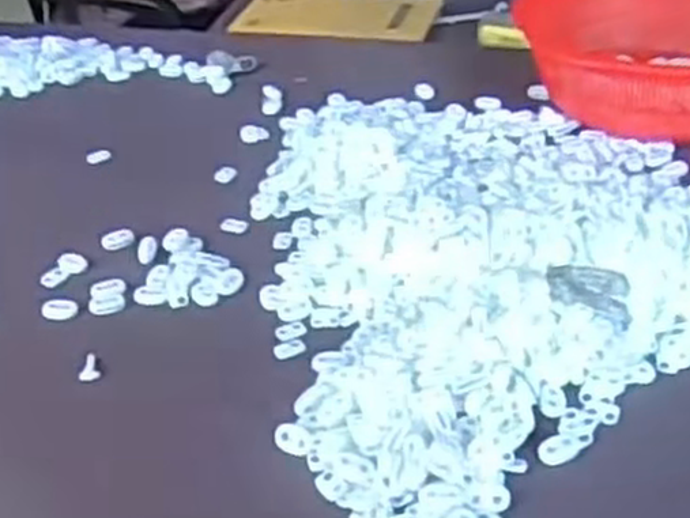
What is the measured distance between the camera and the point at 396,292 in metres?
0.641

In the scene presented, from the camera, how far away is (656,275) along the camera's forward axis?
24.08 inches

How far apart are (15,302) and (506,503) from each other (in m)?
0.356

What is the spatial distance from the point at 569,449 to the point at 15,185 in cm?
48.9

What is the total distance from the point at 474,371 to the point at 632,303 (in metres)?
0.109

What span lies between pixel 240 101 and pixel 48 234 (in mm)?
248

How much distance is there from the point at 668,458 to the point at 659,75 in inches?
17.09

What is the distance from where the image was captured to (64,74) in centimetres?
97.7

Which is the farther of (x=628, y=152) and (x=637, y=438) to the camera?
(x=628, y=152)

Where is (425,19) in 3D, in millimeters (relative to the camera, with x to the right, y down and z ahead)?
(85, -252, 1084)

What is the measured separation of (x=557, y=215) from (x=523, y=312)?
0.092 meters

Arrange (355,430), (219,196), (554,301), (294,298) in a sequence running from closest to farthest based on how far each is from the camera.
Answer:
(355,430)
(554,301)
(294,298)
(219,196)

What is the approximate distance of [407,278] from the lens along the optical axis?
64.8 cm

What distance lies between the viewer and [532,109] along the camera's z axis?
860 millimetres

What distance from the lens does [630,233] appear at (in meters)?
0.629

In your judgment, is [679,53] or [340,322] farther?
[679,53]

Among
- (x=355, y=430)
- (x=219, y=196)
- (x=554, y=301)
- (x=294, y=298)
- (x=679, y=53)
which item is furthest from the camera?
(x=679, y=53)

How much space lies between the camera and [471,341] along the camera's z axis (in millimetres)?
579

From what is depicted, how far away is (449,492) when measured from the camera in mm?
499

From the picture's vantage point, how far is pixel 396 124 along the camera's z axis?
0.826 m

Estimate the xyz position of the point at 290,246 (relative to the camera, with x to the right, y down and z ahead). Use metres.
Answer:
(-0.037, -0.008, 0.702)

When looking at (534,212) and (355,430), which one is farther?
(534,212)

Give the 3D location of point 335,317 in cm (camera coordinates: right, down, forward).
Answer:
(-0.6, 3.7, 63.7)
